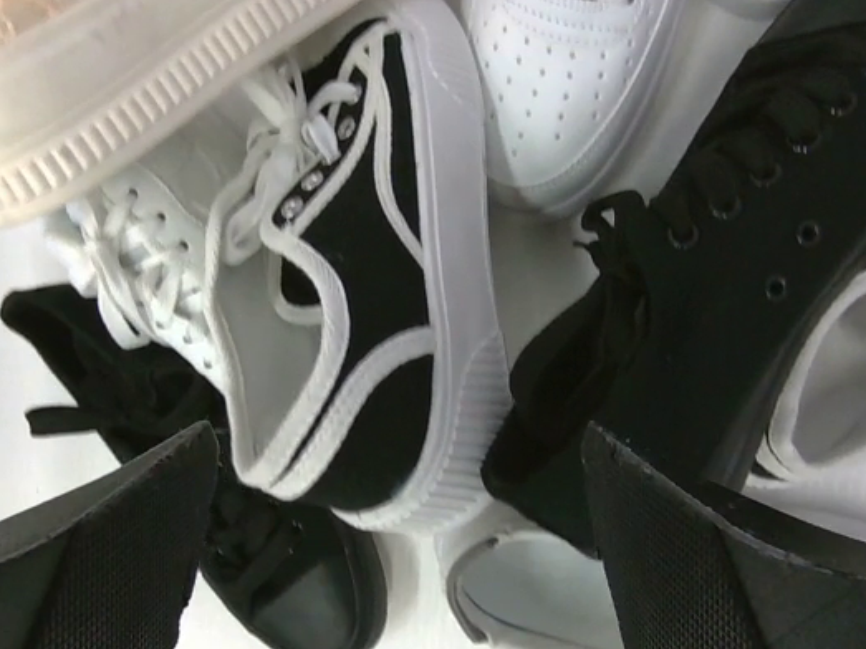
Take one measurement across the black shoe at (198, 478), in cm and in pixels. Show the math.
Actual size: about 24.6 cm
Edges: (3, 302), (376, 640)
Size in the image = sqrt((376 - 3)^2 + (640 - 302)^2) = 503 px
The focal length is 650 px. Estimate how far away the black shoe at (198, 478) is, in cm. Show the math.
Distance from the camera = focal length * actual size / size in the image = 650 * 24.6 / 503 = 31.8 cm
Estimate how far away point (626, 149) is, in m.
0.288
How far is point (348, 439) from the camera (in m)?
0.196
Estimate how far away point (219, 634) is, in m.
0.379
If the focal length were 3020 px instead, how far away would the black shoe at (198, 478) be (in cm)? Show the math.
Distance from the camera = focal length * actual size / size in the image = 3020 * 24.6 / 503 = 147.7 cm
